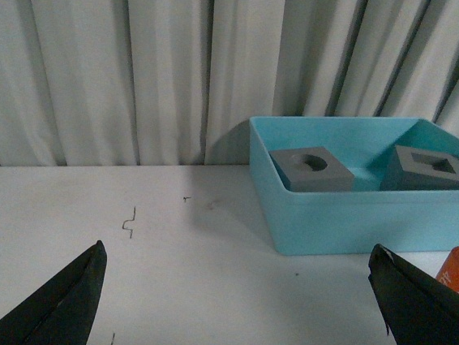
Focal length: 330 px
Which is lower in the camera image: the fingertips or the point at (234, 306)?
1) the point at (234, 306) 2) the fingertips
1
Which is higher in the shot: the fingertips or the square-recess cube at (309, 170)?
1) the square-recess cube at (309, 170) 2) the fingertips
1
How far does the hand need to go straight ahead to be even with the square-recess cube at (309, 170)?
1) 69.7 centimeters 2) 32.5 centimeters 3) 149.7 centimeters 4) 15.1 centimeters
2
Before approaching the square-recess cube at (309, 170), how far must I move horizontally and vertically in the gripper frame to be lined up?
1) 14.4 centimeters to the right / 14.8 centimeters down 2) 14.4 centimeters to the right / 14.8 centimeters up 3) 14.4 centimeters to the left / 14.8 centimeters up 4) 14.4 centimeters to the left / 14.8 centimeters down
1
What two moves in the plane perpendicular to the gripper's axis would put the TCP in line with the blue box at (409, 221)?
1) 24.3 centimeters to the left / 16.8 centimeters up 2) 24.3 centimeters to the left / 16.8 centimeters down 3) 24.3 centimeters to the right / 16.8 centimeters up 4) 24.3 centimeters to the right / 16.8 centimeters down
4
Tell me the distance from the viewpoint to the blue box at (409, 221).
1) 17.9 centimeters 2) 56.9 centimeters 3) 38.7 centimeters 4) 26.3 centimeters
3
